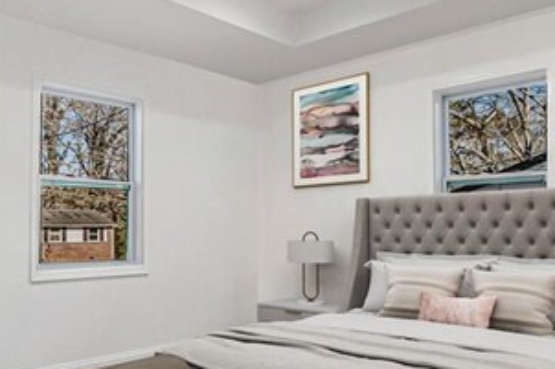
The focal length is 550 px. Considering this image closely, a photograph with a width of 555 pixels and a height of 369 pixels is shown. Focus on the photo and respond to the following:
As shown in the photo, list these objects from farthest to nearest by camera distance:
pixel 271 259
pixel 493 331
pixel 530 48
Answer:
pixel 271 259, pixel 530 48, pixel 493 331

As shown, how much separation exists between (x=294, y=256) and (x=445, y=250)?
4.50 ft

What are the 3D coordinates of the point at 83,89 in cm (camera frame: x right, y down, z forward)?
(-152, -74, 447)

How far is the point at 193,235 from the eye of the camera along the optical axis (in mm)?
5157

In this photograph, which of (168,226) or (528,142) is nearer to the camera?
(528,142)

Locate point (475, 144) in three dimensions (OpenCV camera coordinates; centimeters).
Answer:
(158, -31, 437)

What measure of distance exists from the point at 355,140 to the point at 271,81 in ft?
4.32

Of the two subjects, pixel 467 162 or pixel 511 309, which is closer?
pixel 511 309

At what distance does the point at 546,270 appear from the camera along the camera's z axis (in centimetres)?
330

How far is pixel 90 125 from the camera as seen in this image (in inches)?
183

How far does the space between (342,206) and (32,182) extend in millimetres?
2591

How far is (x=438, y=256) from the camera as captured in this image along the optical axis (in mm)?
4133

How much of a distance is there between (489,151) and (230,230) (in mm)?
2546

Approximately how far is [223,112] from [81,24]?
5.39 ft

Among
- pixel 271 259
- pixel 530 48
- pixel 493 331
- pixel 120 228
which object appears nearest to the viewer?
pixel 493 331

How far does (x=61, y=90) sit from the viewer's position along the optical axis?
4399 mm

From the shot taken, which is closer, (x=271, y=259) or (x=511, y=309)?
(x=511, y=309)

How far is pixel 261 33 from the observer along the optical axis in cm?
449

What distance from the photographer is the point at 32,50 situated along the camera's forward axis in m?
4.18

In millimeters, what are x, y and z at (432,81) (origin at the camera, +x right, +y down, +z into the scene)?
(1275, -827, 4527)

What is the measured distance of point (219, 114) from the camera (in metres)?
5.49

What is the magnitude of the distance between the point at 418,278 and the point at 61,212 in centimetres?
278

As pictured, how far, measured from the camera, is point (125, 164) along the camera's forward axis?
484 centimetres
